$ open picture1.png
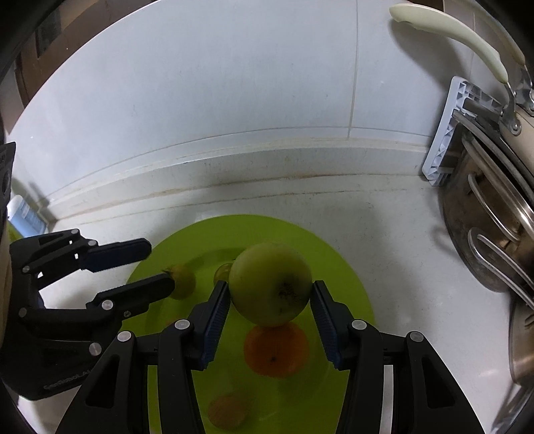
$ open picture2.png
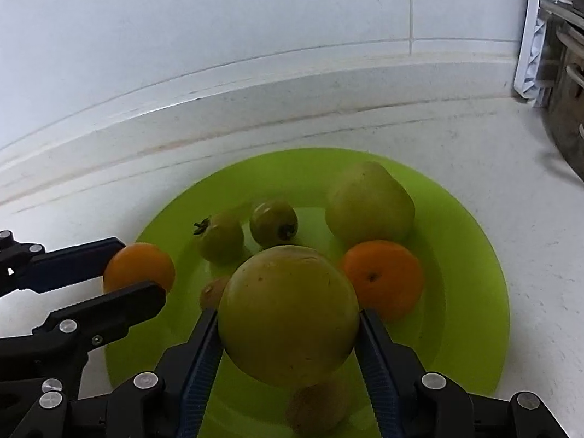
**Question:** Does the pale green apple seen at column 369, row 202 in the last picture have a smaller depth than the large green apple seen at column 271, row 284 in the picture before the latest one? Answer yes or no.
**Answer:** no

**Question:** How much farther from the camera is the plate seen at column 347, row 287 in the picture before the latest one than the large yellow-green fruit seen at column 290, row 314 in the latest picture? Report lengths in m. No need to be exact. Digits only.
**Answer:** 0.05

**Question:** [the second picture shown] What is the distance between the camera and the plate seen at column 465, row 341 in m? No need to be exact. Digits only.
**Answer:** 0.14

